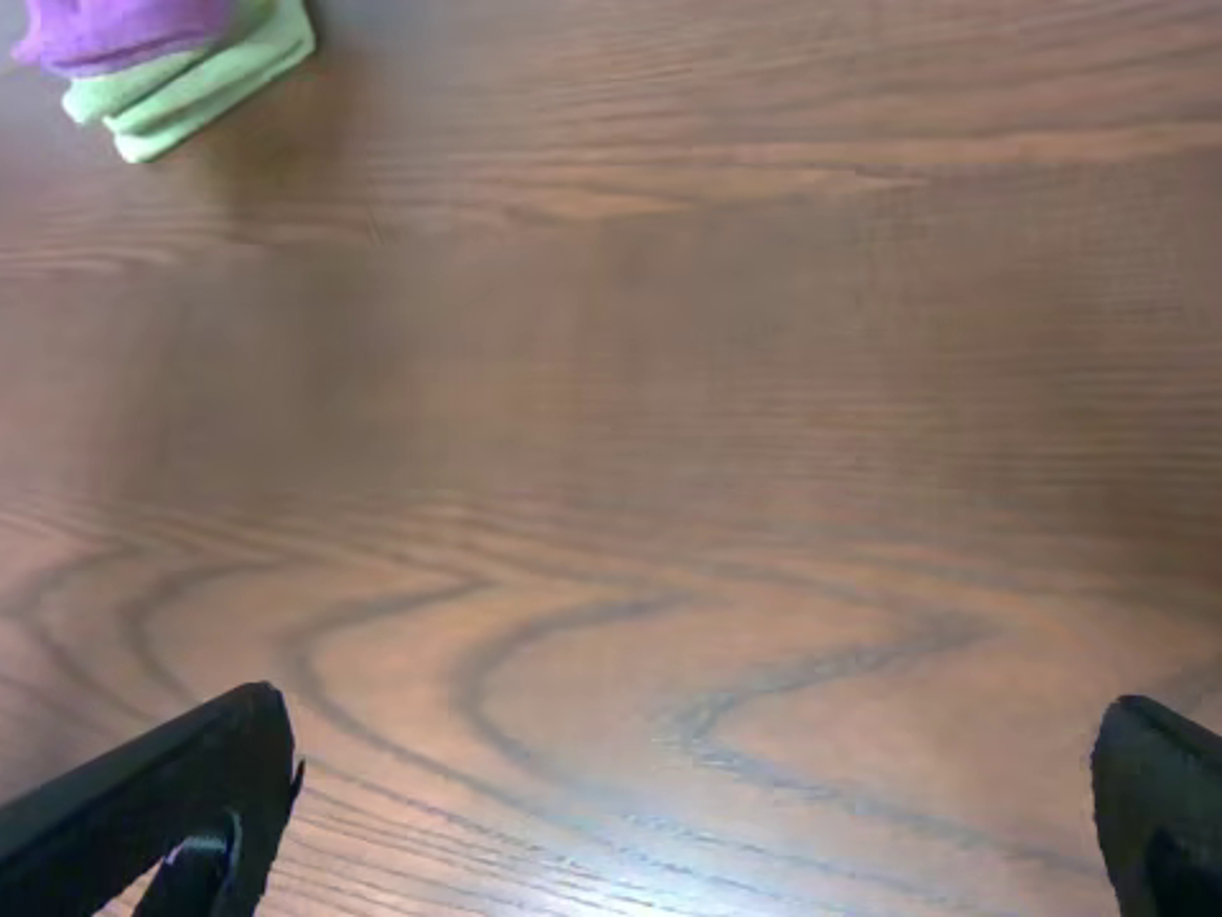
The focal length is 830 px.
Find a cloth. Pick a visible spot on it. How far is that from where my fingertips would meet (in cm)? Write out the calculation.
Where the fingertips would meet: pixel (683, 758), depth ≈ 9.5 cm
Cloth: pixel (90, 36), depth ≈ 50.8 cm
Ahead = object depth - fingertip depth = 50.8 - 9.5 = 41.3 cm
Right of the fingertips ≈ -36.9 cm
Down from the fingertips ≈ -29.5 cm
Straight-line distance = sqrt(ahead^2 + right^2 + down^2) = sqrt(41.3^2 + (-36.9)^2 + (-29.5)^2) = 62.7 cm
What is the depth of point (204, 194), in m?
0.528
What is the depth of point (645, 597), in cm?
31.4
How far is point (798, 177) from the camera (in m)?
0.362
